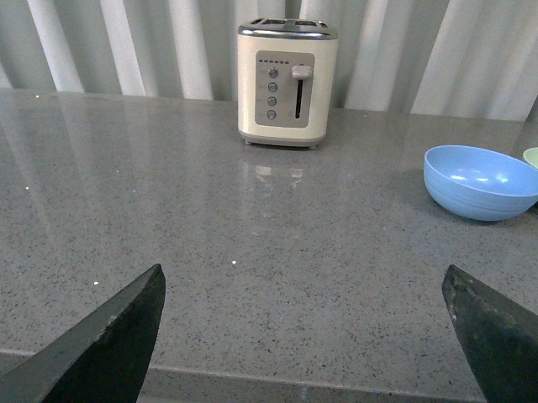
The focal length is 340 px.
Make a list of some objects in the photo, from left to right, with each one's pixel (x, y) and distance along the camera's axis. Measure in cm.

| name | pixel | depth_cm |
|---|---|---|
| cream toaster | [286, 66] | 49.1 |
| white curtain | [461, 58] | 72.8 |
| blue bowl | [475, 183] | 45.6 |
| green bowl | [530, 155] | 46.2 |

